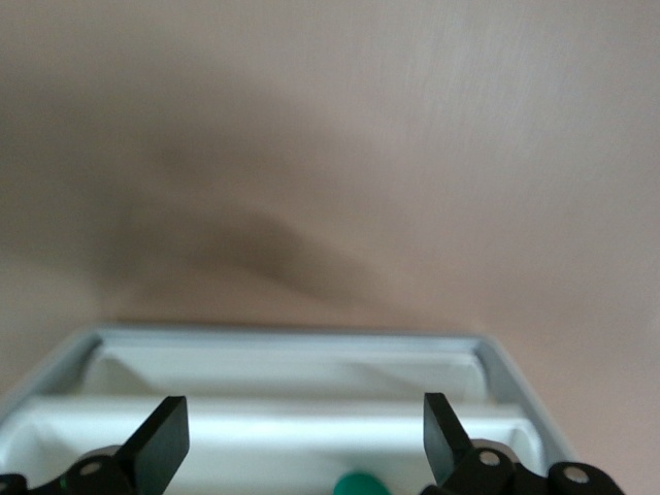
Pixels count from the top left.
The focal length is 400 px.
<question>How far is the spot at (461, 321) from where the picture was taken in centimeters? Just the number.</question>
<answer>28.2</answer>
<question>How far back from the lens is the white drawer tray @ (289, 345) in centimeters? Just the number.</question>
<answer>26.8</answer>
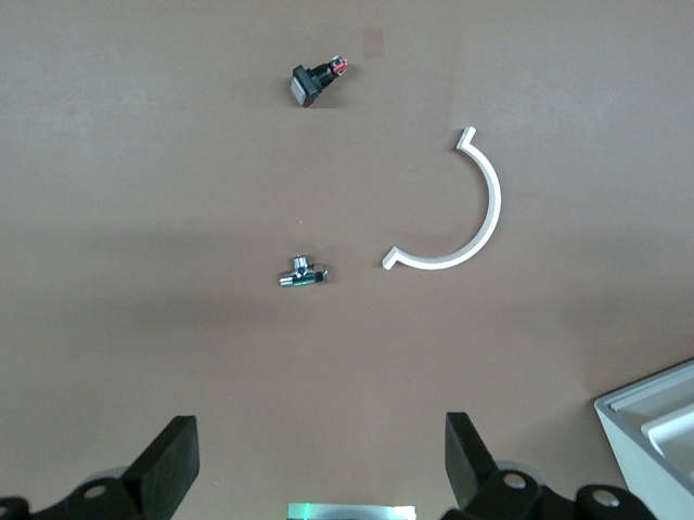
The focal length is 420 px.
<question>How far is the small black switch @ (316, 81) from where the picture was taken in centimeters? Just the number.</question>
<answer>44.9</answer>
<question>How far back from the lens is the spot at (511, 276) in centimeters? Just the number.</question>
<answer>54.5</answer>
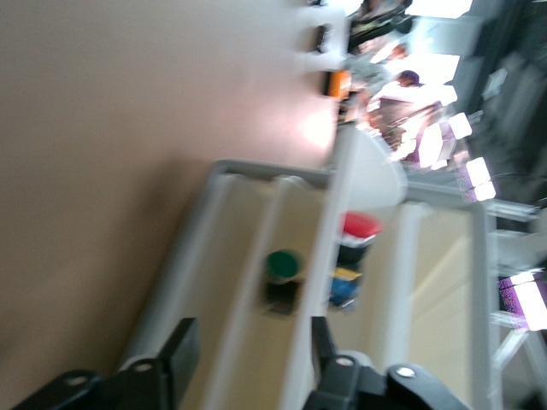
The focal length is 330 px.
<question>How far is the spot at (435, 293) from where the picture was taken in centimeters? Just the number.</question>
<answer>38.5</answer>
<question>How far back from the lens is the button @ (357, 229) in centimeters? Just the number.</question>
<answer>28.9</answer>
